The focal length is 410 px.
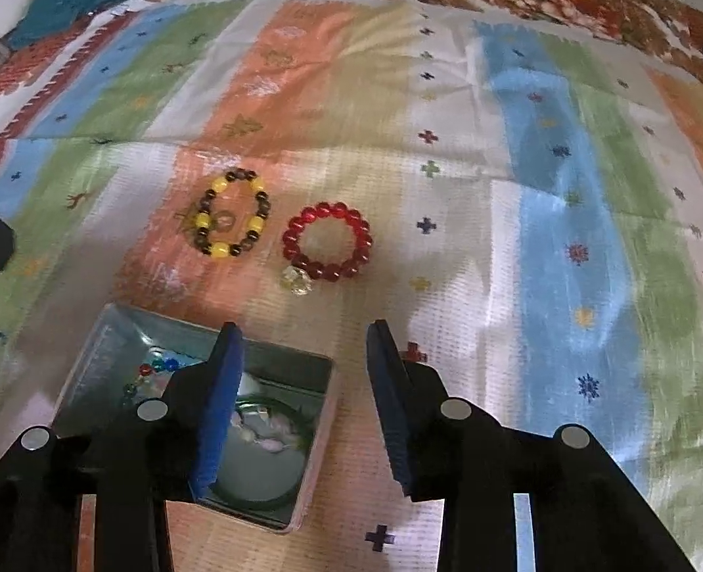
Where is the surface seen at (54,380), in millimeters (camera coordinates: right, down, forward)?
(-211, 76, 230)

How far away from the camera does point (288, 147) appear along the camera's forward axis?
0.350m

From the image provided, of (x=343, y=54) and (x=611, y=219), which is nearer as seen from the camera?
(x=611, y=219)

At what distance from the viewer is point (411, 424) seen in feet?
0.262

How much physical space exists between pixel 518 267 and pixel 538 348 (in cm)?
6.7

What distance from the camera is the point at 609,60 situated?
0.496 metres

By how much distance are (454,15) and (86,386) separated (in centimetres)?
67.8

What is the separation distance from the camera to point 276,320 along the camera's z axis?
27.9cm

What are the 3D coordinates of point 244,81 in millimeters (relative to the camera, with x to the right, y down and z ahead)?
(-122, -238, 416)

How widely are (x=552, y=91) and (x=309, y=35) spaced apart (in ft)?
1.094

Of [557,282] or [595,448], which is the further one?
[557,282]

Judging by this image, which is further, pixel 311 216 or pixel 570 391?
pixel 311 216

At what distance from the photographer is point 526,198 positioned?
32.5cm

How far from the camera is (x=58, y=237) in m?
0.297

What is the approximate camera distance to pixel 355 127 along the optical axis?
0.372 m

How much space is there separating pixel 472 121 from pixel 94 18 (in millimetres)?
739

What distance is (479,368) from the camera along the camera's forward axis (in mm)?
258

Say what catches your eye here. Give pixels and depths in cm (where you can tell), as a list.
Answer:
- open metal tin [95,354]: 19.8 cm
- green bangle [276,409]
